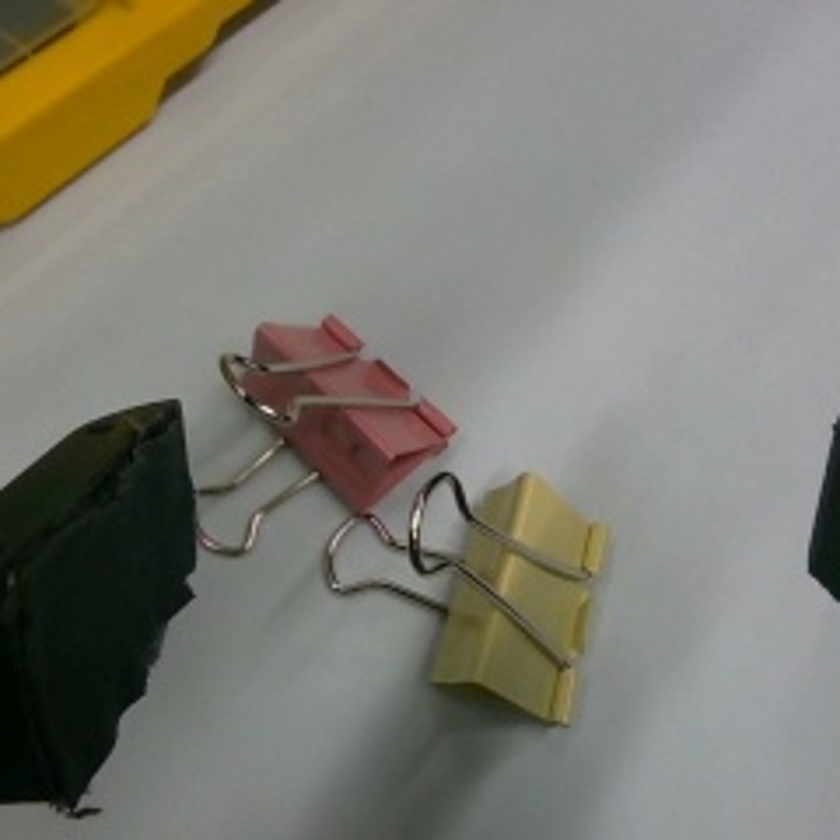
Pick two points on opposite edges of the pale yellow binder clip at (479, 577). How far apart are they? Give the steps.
Physical size ~ 5.5 cm
Endpoints: (337, 528), (585, 614)
Apparent size = sqrt((585 - 337)**2 + (614 - 528)**2) = 262 px
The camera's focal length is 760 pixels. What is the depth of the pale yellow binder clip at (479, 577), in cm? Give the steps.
Distance from the camera = focal length * physical size / apparent size = 760 * 5.5 / 262 = 16.0 cm
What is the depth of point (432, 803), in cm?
14.2
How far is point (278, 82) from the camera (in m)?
0.22
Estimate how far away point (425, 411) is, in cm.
17.0
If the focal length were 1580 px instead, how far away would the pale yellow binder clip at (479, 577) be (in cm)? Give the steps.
Distance from the camera = focal length * physical size / apparent size = 1580 * 5.5 / 262 = 33.2 cm
